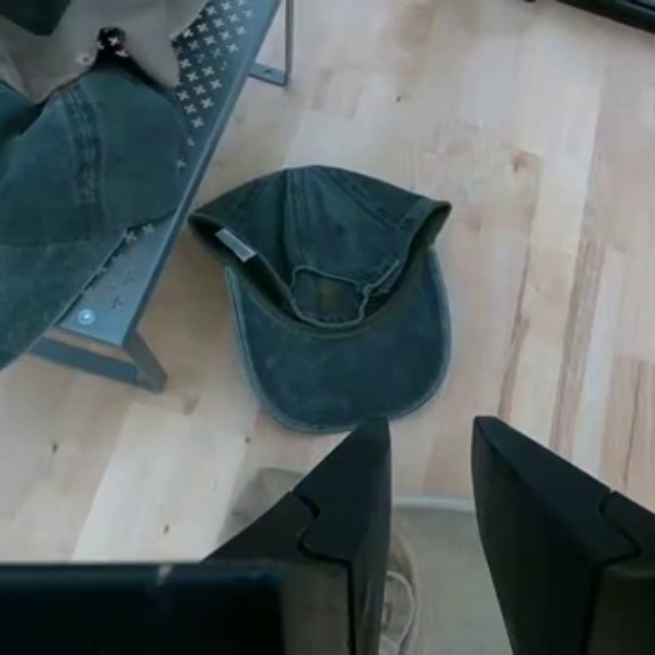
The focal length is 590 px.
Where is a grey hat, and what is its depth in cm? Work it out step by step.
Pixel: (319, 235)
Opposite edges: (303, 168), (395, 415)
Apparent size = √((395 − 303)² + (415 − 168)²) = 264 px
Actual size ≈ 22.5 cm
Depth = focal length × actual size / apparent size = 590 × 22.5 / 264 = 50.3 cm
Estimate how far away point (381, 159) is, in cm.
54.8
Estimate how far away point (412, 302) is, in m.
0.487
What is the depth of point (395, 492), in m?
0.456
